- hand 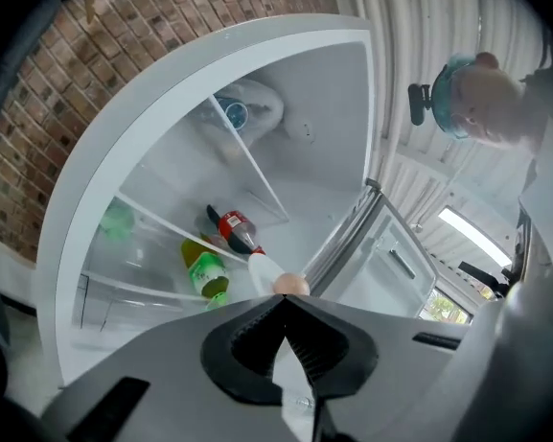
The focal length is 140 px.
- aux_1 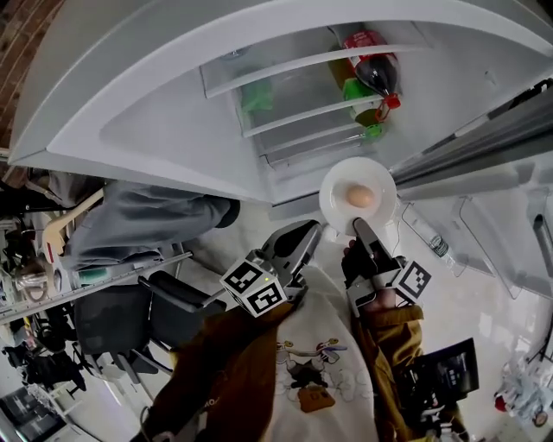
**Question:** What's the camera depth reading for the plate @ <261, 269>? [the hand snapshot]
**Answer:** 17.7 centimeters

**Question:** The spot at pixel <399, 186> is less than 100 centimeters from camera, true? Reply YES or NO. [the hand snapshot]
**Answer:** NO

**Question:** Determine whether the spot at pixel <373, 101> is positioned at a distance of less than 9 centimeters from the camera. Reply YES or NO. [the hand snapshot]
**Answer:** NO

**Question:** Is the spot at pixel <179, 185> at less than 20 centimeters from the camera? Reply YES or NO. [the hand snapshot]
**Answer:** NO

